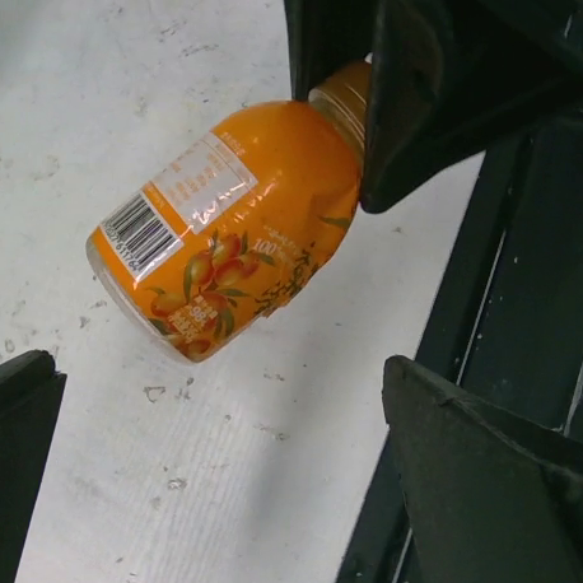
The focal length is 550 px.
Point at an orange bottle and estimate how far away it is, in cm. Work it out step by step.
Pixel: (206, 251)
Edge pixels: (203, 137), (316, 270)
Span in pixels = sqrt((316 - 203)^2 + (270 - 137)^2) = 175 px
Actual span ≈ 5.9 cm
Depth = focal length * actual span / span in pixels = 550 * 5.9 / 175 = 18.5 cm
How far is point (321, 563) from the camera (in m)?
0.319
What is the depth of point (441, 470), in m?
0.105
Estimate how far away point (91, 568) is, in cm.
33.5
